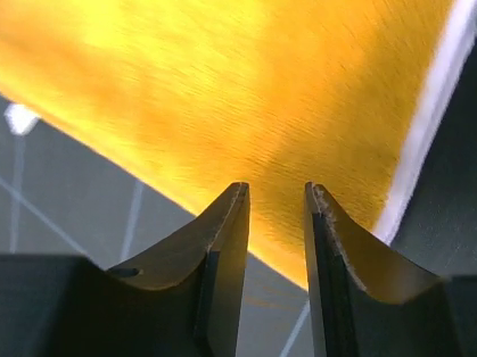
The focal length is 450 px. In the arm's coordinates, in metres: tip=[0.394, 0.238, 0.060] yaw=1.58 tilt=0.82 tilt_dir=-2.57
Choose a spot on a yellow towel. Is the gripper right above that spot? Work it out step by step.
Yellow towel: at (219, 30)
Going straight down, the gripper lands at: (308, 176)
Gap right in the picture ≈ -0.041 m
Gap up in the picture ≈ 0.054 m
Picture right, in the arm's axes = (cos(yaw), sin(yaw)) = (cos(1.58), sin(1.58)) = (-0.009, 1.000)
Picture up, in the arm's axes = (-sin(yaw), cos(yaw)) = (-1.000, -0.009)
Move = gap right * picture right + gap up * picture up = -0.041 * (-0.009, 1.000) + 0.054 * (-1.000, -0.009) = (-0.054, -0.041) m
Goal = tip + move = (0.394, 0.238) + (-0.054, -0.041) = (0.340, 0.197) m
Length of the move = sqrt((-0.054)^2 + (-0.041)^2) = 0.068 m
Lined up (within 0.02 m)? 0.068 >= 0.02, so no
